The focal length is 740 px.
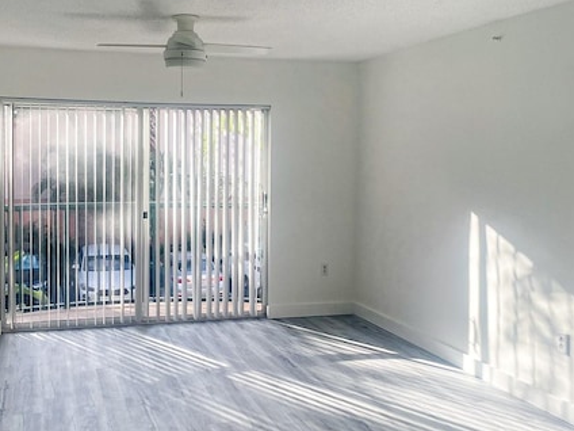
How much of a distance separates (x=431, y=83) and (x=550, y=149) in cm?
154

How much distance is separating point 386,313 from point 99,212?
2.70 m

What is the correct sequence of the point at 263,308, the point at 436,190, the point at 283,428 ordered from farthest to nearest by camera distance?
the point at 263,308, the point at 436,190, the point at 283,428

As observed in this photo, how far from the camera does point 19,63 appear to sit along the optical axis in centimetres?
607

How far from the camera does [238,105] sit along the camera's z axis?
6.76m

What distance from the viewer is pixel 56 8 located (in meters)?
4.53

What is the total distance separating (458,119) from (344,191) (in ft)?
5.98

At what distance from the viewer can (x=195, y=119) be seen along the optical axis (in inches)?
265

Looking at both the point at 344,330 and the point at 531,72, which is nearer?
the point at 531,72

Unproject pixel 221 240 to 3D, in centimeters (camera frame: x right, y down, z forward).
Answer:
(-61, 23, 683)

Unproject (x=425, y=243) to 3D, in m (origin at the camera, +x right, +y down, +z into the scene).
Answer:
(1.10, 0.22, 5.94)

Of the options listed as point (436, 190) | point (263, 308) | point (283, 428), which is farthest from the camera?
point (263, 308)

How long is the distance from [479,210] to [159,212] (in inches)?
113

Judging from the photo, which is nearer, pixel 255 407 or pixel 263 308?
pixel 255 407

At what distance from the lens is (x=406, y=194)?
20.5ft

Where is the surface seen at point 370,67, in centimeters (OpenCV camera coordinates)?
(75, -134, 688)

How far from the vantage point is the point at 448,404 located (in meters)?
4.58

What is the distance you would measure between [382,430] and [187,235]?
3.18 m

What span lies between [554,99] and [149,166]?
352cm

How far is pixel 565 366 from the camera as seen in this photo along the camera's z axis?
4.38 meters

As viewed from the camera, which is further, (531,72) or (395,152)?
(395,152)

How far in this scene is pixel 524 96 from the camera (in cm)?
476

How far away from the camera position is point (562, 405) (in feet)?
14.4
